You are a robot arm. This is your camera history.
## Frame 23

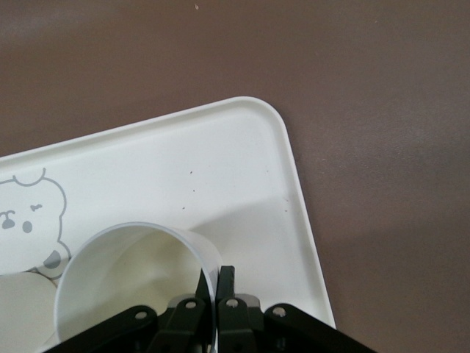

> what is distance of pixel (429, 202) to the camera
About 8.5 inches
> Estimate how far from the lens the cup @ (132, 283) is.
About 7.5 inches
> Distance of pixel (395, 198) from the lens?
About 8.6 inches
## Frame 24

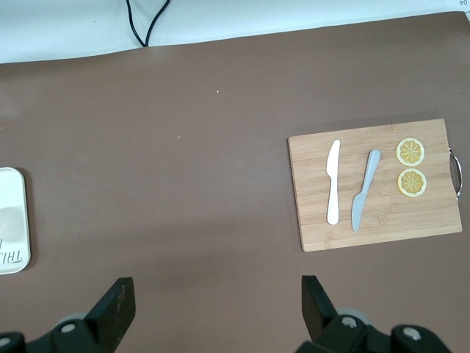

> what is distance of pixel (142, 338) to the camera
About 22.9 inches
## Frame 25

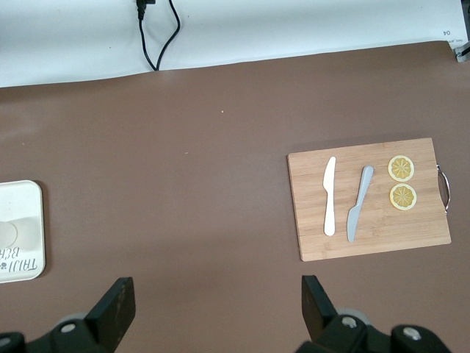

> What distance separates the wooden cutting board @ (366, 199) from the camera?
About 24.5 inches
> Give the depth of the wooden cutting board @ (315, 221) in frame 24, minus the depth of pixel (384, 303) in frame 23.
14.4 inches
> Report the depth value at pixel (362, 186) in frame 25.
About 24.5 inches
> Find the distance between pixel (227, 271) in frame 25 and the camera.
About 24.6 inches
